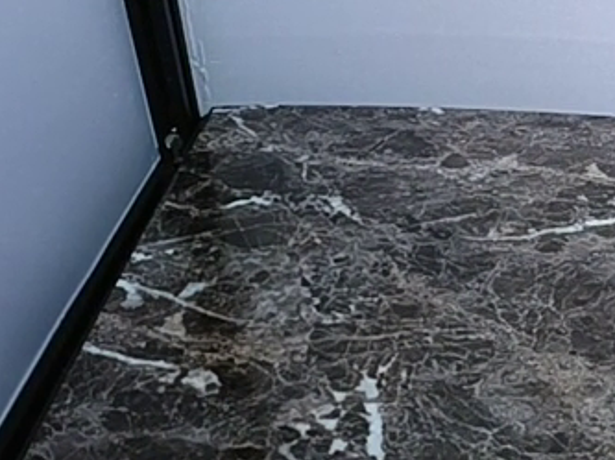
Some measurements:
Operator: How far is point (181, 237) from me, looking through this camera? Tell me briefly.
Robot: Point (181, 237) sits about 33.0 centimetres away.
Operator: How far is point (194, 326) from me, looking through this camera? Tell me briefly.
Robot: Point (194, 326) sits about 27.8 centimetres away.
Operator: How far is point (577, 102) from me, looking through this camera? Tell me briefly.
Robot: Point (577, 102) sits about 43.1 centimetres away.
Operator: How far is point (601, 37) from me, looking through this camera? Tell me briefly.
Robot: Point (601, 37) sits about 39.8 centimetres away.
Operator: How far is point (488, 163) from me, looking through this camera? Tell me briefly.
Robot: Point (488, 163) sits about 36.3 centimetres away.
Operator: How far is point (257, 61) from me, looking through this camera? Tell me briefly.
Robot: Point (257, 61) sits about 45.8 centimetres away.
